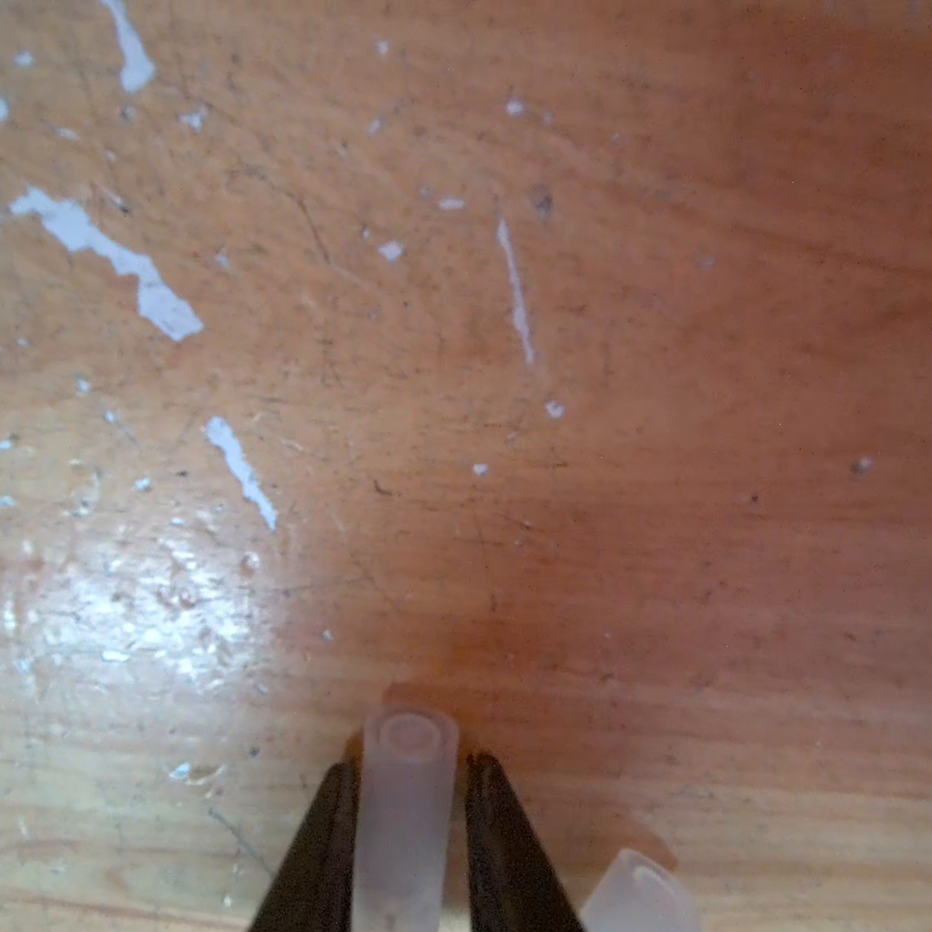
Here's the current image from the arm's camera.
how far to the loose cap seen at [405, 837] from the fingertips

0.8 centimeters

